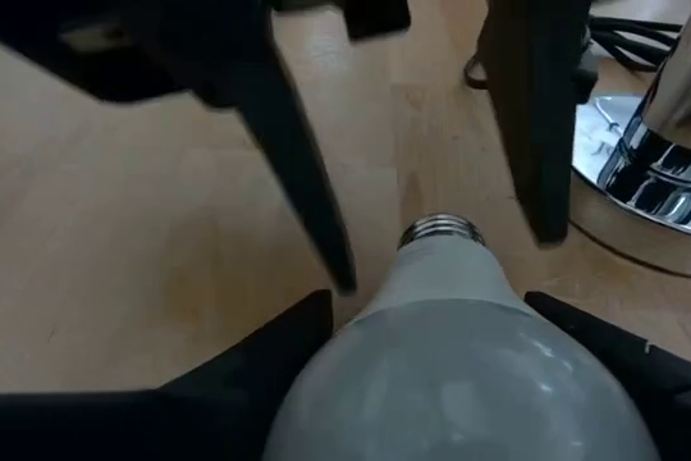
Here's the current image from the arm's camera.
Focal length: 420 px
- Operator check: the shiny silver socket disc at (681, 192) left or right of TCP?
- right
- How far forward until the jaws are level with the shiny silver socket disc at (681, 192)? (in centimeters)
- 5.0 centimeters
